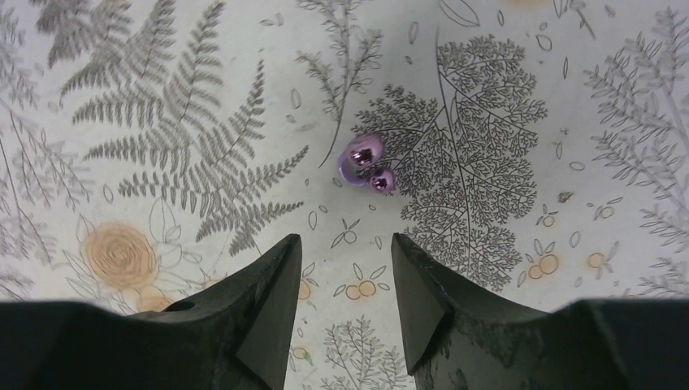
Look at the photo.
sensor-to-spot at x=378, y=98 distance (centimetres)	16.1
the spot at x=395, y=155 depth value (centimetres)	16.8
the spot at x=549, y=79 range from camera (centimetres)	15.6
estimated depth of the spot at x=588, y=253 (centimetres)	18.1
the spot at x=296, y=30 observed depth (centimetres)	15.3
the spot at x=45, y=115 camera depth (centimetres)	16.7
the spot at x=353, y=175 camera distance (centimetres)	17.1
real distance the spot at x=549, y=79 to the spot at x=296, y=30 (centimetres)	11.4
